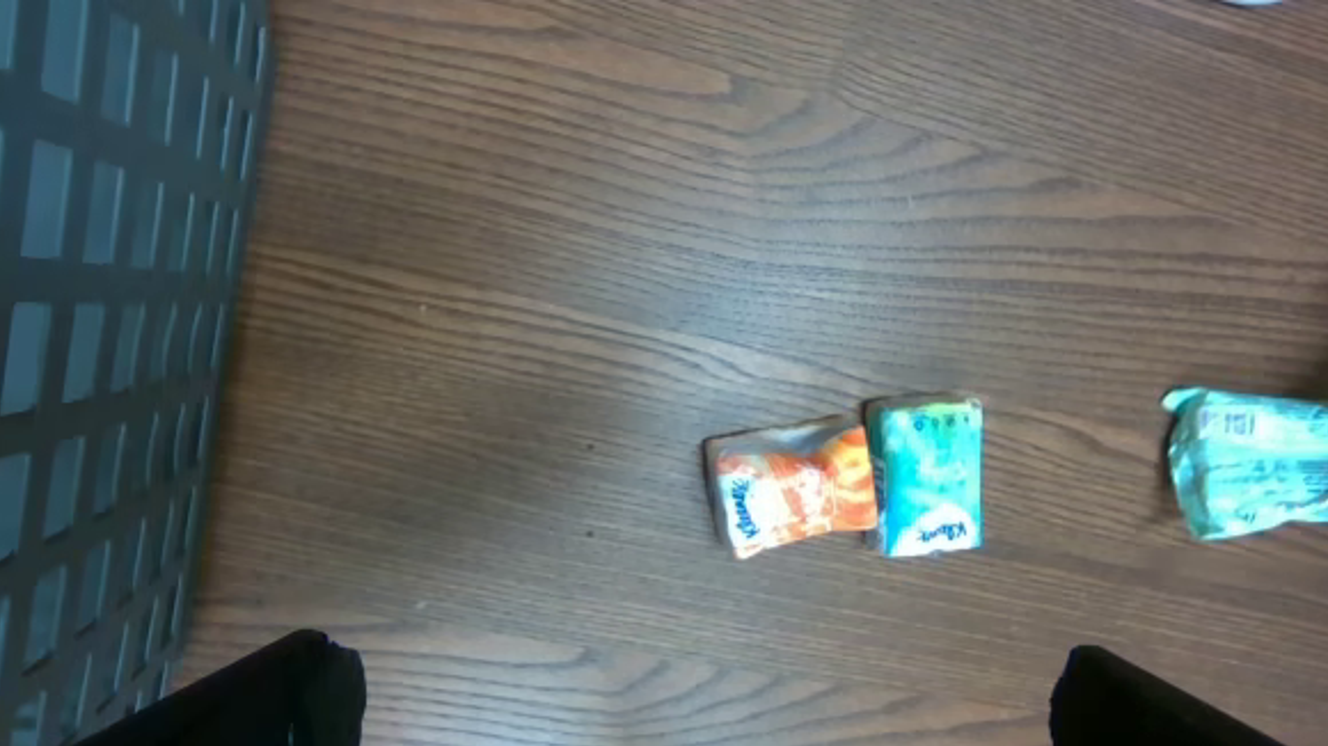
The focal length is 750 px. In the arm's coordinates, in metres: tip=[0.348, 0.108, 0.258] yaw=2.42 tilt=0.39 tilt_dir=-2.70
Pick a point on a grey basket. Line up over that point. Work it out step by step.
Grey basket: at (113, 83)
Going straight down, the gripper lands at: (610, 427)
Gap right in the image ≈ -0.129 m
Gap up in the image ≈ 0.106 m
Image right, in the arm's axes = (cos(yaw), sin(yaw)) = (cos(2.42), sin(2.42)) = (-0.751, 0.661)
Image up, in the arm's axes = (-sin(yaw), cos(yaw)) = (-0.661, -0.751)
Move = gap right · image right + gap up · image up = -0.129 · (-0.751, 0.661) + 0.106 · (-0.661, -0.751) = (0.027, -0.165) m
New position = tip + move = (0.348, 0.108) + (0.027, -0.165) = (0.375, -0.057) m
Distance to move = √(0.027² + (-0.165)²) = 0.167 m
Lined up to begin with (within 0.02 m)? 0.167 ≥ 0.02, so no
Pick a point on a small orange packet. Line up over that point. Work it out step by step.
Small orange packet: at (791, 472)
Going straight down, the gripper lands at: (610, 427)
Gap right in the image ≈ 0.081 m
Gap up in the image ≈ -0.018 m
Image right, in the arm's axes = (cos(yaw), sin(yaw)) = (cos(2.42), sin(2.42)) = (-0.751, 0.661)
Image up, in the arm's axes = (-sin(yaw), cos(yaw)) = (-0.661, -0.751)
Move = gap right · image right + gap up · image up = 0.081 · (-0.751, 0.661) + (-0.018) · (-0.661, -0.751) = (-0.049, 0.067) m
New position = tip + move = (0.348, 0.108) + (-0.049, 0.067) = (0.299, 0.175) m
Distance to move = √((-0.049)² + 0.067²) = 0.083 m
Lined up to begin with (within 0.02 m)? 0.083 ≥ 0.02, so no
